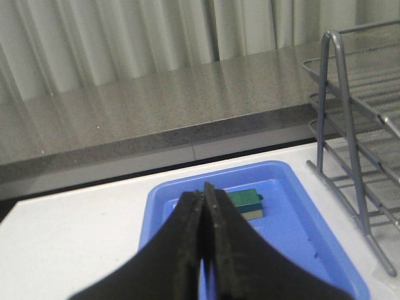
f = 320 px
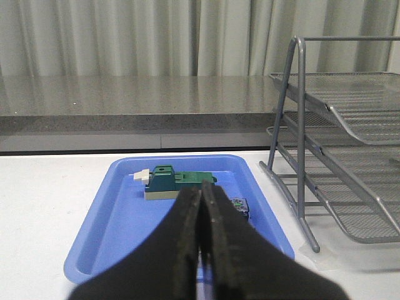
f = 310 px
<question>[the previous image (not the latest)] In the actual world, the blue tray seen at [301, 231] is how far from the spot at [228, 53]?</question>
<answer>93.6 cm.</answer>
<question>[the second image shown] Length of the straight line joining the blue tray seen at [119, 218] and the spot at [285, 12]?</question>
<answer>113.7 cm.</answer>
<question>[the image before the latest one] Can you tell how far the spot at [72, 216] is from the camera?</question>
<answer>64.5 cm.</answer>
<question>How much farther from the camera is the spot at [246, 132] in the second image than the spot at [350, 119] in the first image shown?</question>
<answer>33.8 cm.</answer>
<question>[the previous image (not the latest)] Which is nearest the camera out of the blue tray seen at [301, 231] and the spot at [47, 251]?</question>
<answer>The blue tray seen at [301, 231].</answer>
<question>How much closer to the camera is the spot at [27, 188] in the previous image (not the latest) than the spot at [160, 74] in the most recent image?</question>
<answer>57.1 cm.</answer>
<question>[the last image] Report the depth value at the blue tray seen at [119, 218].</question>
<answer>47.1 cm.</answer>
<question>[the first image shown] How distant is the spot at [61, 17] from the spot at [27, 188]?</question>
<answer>73.4 cm.</answer>
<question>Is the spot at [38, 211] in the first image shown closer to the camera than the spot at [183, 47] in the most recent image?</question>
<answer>Yes.</answer>
